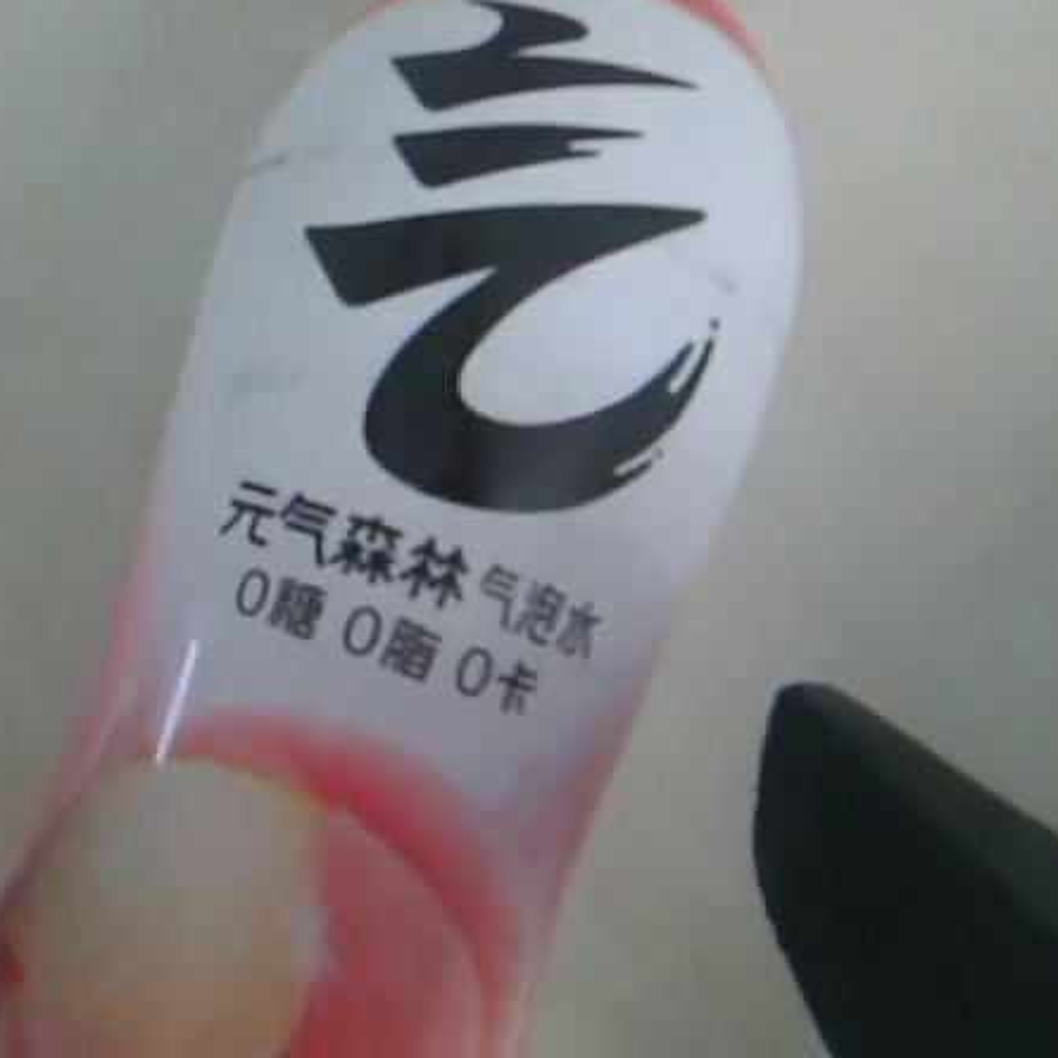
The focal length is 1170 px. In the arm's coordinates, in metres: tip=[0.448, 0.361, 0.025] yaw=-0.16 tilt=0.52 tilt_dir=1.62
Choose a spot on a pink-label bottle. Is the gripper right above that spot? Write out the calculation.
Pink-label bottle: pixel (486, 514)
Spot straight below the gripper: (377, 768)
Gap right in the picture ≈ 0.011 m
Gap up in the picture ≈ 0.024 m
Picture right, in the arm's axes = (cos(yaw), sin(yaw)) = (cos(-0.16), sin(-0.16)) = (0.987, -0.159)
Picture up, in the arm's axes = (-sin(yaw), cos(yaw)) = (0.159, 0.987)
Move = gap right * picture right + gap up * picture up = 0.011 * (0.987, -0.159) + 0.024 * (0.159, 0.987) = (0.015, 0.022) m
Goal = tip + move = (0.448, 0.361) + (0.015, 0.022) = (0.463, 0.383) m
Distance to move = sqrt(0.015^2 + 0.022^2) = 0.027 m
Lined up (within 0.02 m)? 0.027 >= 0.02, so no
